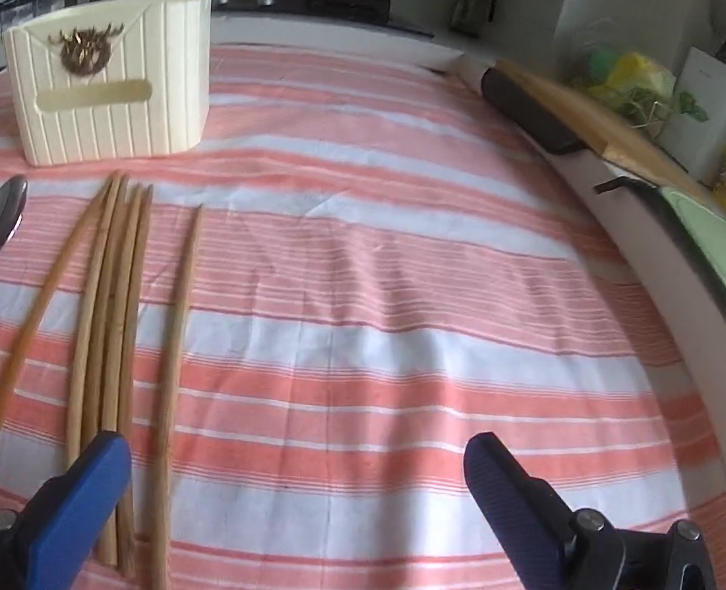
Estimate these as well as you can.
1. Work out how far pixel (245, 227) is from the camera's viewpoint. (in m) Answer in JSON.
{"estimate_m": 0.229}
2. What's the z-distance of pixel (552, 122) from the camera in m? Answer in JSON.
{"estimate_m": 0.392}
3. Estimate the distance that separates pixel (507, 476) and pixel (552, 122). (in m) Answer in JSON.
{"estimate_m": 0.426}
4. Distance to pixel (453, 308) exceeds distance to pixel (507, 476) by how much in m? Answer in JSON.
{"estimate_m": 0.129}
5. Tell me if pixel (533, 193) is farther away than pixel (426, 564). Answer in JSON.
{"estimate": true}
